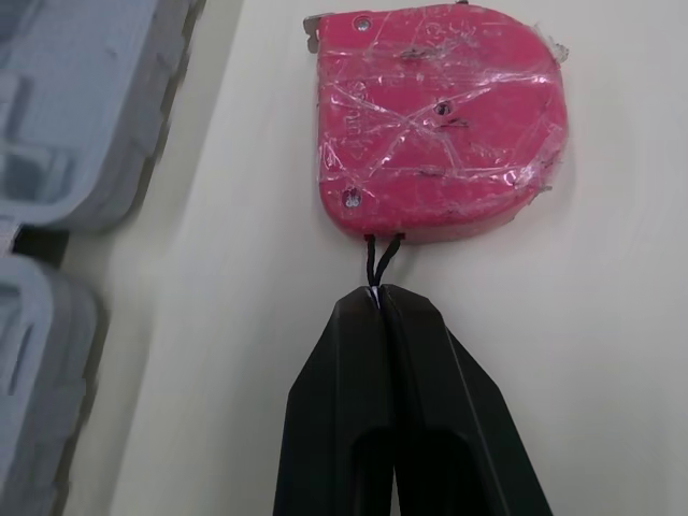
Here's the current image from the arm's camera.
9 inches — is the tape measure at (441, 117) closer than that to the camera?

yes

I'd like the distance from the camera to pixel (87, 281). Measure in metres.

0.119 metres

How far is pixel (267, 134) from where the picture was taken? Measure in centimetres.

12.4 centimetres

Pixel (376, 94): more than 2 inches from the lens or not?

yes

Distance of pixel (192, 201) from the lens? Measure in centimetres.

12.1 centimetres

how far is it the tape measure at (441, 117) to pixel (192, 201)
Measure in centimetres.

7.3 centimetres

